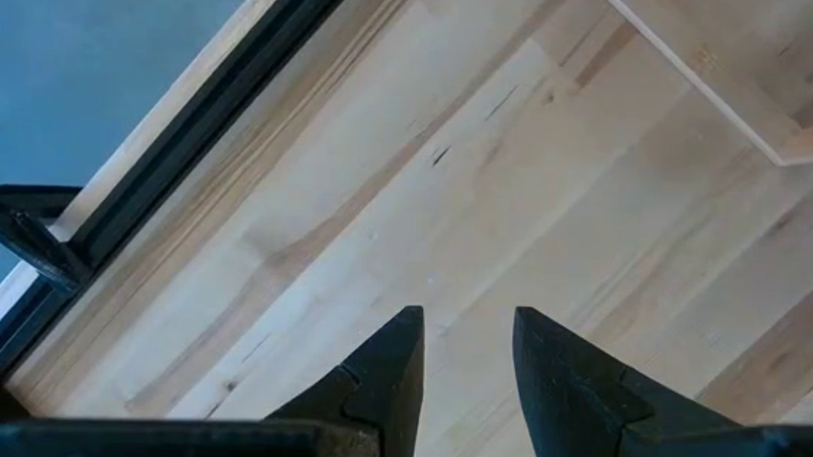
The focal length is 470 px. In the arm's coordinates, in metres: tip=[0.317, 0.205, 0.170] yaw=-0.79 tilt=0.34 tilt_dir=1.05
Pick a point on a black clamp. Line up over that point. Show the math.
Black clamp: at (27, 221)
Where the gripper would land: (477, 271)
Error right in the picture ≈ -0.267 m
Error up in the picture ≈ 0.031 m
Picture right, in the arm's axes = (cos(yaw), sin(yaw)) = (cos(-0.79), sin(-0.79)) = (0.704, -0.710)
Picture up, in the arm's axes = (-sin(yaw), cos(yaw)) = (0.710, 0.704)
Move = error right × picture right + error up × picture up = -0.267 × (0.704, -0.710) + 0.031 × (0.710, 0.704) = (-0.166, 0.211) m
Target = tip + move = (0.317, 0.205) + (-0.166, 0.211) = (0.151, 0.416) m
Distance to move = √((-0.166)² + 0.211²) = 0.268 m
Lined up before the move (within 0.02 m)? 0.268 ≥ 0.02, so no
